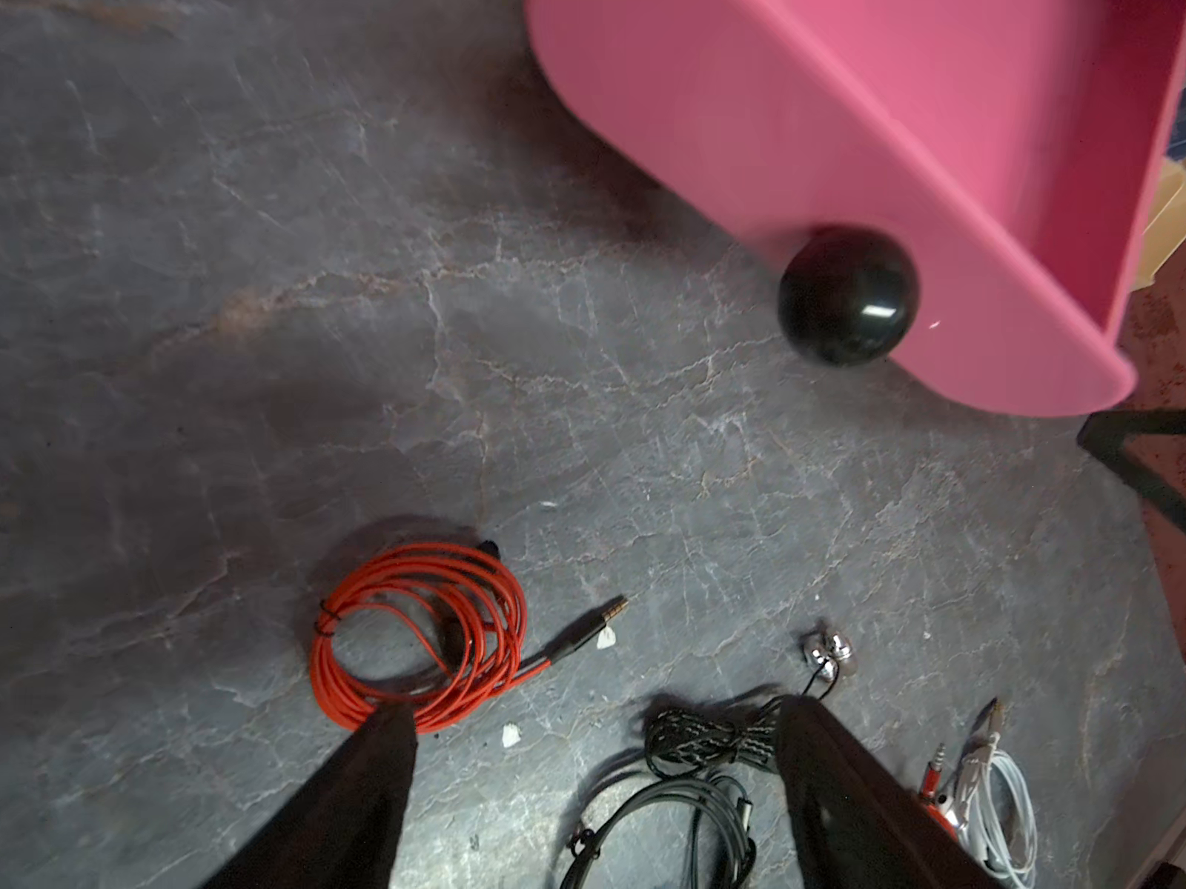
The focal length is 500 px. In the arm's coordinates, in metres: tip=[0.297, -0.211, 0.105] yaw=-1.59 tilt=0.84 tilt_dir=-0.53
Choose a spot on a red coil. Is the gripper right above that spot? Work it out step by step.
Red coil: at (423, 638)
Where the gripper would land: (480, 659)
Offset right in the picture ≈ -0.017 m
Offset up in the picture ≈ 0.006 m
Picture right, in the arm's axes = (cos(yaw), sin(yaw)) = (cos(-1.59), sin(-1.59)) = (-0.019, -1.000)
Picture up, in the arm's axes = (-sin(yaw), cos(yaw)) = (1.000, -0.019)
Move = offset right × picture right + offset up × picture up = -0.017 × (-0.019, -1.000) + 0.006 × (1.000, -0.019) = (0.006, 0.017) m
Goal = tip + move = (0.297, -0.211) + (0.006, 0.017) = (0.303, -0.194) m
Length of the move = √(0.006² + 0.017²) = 0.018 m
Lined up (within 0.02 m)? 0.018 < 0.02, so yes
